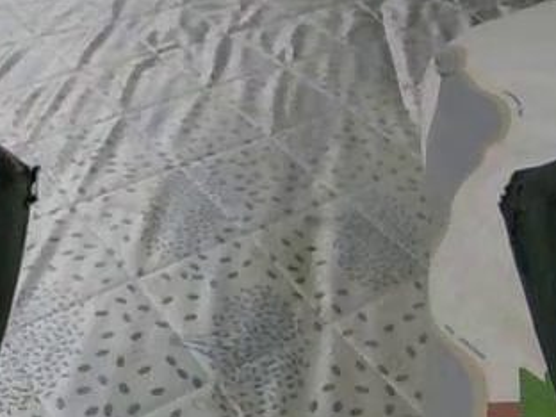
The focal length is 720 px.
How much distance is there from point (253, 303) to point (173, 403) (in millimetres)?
99

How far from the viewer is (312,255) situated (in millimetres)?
578

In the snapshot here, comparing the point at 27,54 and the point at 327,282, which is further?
the point at 27,54

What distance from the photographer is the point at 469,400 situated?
379 mm

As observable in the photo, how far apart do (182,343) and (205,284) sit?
0.056m

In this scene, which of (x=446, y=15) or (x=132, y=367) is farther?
(x=446, y=15)

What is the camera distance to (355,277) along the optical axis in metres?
0.564

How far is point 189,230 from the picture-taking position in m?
0.585

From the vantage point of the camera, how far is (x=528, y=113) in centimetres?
49.0

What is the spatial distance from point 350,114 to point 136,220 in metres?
0.256

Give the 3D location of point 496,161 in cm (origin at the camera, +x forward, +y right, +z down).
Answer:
(47.2, 13.6, -3.0)

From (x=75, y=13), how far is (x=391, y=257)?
51.8cm

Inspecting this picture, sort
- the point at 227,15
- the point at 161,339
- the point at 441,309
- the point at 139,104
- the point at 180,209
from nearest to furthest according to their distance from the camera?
1. the point at 441,309
2. the point at 161,339
3. the point at 180,209
4. the point at 139,104
5. the point at 227,15

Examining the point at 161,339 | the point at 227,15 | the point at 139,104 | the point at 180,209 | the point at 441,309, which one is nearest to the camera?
the point at 441,309

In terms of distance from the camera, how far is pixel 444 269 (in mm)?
452

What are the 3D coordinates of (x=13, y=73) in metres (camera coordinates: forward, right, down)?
(0.752, -0.283, -0.143)

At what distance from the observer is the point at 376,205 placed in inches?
24.77

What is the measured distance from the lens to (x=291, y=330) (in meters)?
0.520

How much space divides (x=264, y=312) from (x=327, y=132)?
236 mm

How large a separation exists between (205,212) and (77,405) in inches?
7.83

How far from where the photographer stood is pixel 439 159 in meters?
0.571

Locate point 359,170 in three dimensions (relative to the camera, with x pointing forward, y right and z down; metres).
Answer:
(0.664, 0.071, -0.035)

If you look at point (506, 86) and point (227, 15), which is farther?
point (227, 15)
